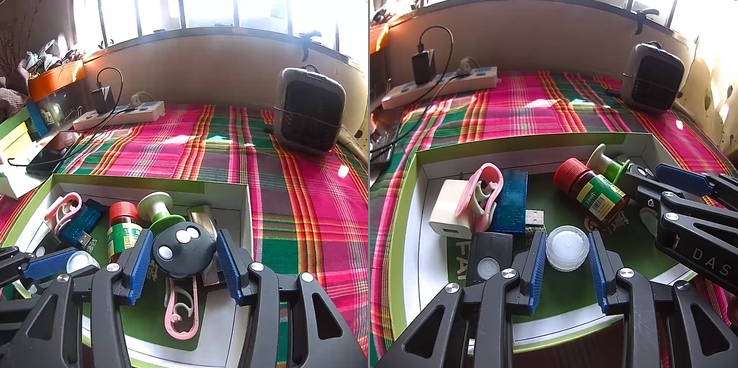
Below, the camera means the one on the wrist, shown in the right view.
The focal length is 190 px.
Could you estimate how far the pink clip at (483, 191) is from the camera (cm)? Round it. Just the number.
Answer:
13
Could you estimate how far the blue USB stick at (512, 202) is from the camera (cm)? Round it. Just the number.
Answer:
13
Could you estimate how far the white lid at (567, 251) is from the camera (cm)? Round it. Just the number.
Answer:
11
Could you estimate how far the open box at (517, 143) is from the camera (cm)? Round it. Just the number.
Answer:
16
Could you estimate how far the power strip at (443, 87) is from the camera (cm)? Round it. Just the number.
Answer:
27
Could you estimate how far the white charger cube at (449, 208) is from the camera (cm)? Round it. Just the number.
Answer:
12
